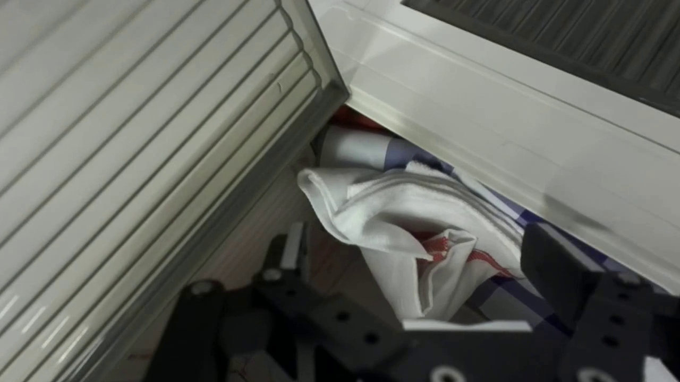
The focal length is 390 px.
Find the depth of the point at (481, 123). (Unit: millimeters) around 184 millimeters
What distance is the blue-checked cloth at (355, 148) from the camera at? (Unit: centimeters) around 25.1 centimeters
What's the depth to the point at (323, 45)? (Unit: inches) around 7.3 inches
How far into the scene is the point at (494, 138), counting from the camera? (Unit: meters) around 0.180 meters
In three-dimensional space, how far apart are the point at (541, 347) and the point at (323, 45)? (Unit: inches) around 6.0 inches
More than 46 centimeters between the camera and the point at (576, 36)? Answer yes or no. no
